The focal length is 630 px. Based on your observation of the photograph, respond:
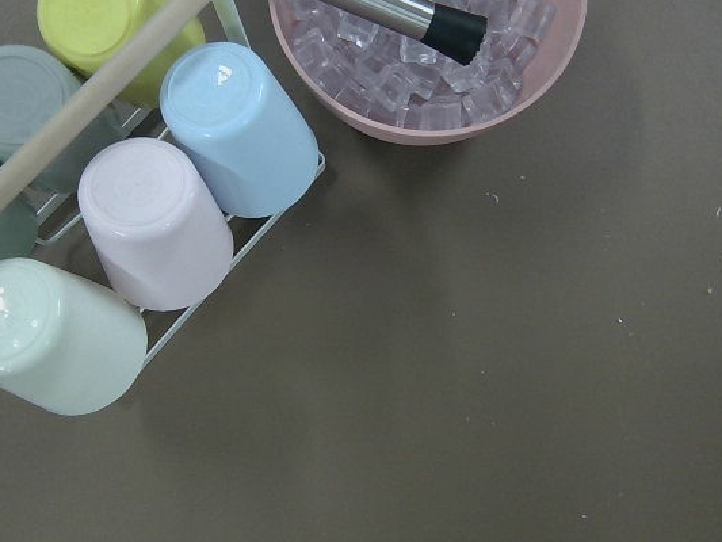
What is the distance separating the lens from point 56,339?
11.22 inches

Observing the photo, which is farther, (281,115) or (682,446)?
(682,446)

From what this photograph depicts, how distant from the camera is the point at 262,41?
0.474m

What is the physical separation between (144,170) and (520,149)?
0.283m

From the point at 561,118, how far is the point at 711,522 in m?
0.301

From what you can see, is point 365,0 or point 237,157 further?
point 365,0

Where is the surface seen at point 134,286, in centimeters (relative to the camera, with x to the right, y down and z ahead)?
(-11.9, 0.8, 33.0)

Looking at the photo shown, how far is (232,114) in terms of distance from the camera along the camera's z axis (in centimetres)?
30.1

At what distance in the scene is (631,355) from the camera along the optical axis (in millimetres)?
449

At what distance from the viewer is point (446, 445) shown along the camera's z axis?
1.430ft

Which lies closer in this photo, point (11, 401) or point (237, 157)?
point (237, 157)

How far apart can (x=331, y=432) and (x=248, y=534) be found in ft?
0.279

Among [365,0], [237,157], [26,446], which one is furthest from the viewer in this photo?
[26,446]

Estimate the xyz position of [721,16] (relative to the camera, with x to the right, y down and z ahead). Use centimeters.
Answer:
(28.1, -19.8, 48.9)

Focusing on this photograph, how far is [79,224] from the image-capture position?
451 mm

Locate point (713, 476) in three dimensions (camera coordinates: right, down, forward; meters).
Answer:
(0.241, 0.141, 0.439)

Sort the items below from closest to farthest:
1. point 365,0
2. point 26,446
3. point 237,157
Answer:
point 237,157 → point 365,0 → point 26,446

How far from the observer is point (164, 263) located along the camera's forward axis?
313mm

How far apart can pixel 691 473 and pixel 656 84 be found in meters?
0.284

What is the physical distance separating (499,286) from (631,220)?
111 mm

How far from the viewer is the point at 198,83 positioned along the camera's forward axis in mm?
306

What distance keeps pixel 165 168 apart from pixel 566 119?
30.9 cm

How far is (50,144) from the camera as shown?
0.287m
